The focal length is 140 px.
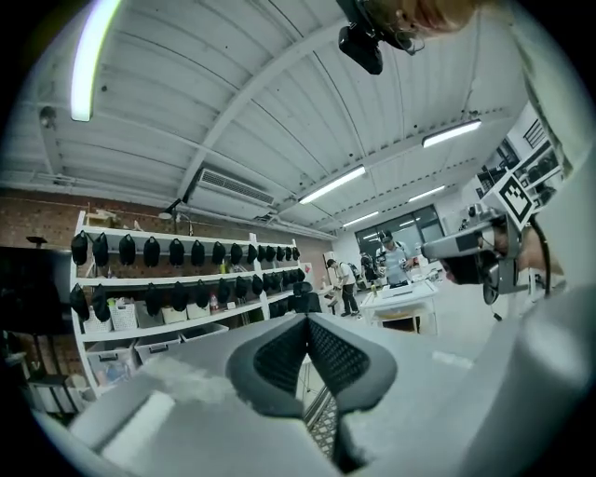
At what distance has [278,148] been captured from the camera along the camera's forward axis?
1.627 metres

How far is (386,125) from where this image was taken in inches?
55.02

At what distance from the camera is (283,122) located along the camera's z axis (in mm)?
1282

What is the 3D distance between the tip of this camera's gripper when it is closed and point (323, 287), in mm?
3659

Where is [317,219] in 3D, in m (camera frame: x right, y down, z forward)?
(0.484, -0.751, 4.226)

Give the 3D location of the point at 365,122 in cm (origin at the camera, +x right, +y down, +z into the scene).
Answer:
(82.2, -155.9, 137.3)

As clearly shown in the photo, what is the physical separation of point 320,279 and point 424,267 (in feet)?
10.894

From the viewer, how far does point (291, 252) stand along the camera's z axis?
96.81 inches

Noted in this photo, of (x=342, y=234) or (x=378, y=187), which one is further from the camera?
(x=342, y=234)

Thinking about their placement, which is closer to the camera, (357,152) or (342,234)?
(357,152)

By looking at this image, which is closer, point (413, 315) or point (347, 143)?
point (413, 315)

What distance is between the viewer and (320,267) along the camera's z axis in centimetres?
443.3

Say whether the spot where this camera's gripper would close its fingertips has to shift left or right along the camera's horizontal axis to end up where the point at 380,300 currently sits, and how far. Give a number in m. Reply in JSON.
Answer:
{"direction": "right", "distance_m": 0.847}

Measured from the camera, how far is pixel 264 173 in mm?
2019

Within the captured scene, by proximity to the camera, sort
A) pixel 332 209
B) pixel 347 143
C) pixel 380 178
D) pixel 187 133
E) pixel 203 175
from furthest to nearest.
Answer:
pixel 332 209
pixel 380 178
pixel 347 143
pixel 203 175
pixel 187 133

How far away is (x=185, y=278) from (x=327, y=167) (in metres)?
2.453

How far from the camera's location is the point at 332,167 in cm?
217.1

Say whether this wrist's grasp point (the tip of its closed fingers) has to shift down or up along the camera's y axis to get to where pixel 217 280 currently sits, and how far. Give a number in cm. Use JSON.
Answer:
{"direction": "down", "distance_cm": 35.9}

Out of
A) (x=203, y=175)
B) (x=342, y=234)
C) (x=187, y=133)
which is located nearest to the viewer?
(x=187, y=133)

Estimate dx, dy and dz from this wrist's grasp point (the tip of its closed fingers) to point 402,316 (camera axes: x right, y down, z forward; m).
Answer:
(0.962, 0.639, 0.976)

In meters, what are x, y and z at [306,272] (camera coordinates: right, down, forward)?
(0.114, 0.578, 2.804)

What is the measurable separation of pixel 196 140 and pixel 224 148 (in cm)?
35.8

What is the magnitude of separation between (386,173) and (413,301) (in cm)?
259.0

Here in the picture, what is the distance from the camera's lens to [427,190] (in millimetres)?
2920

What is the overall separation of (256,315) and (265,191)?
2.112 m

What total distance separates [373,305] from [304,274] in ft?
5.246

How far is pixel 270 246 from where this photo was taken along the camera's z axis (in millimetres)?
2135
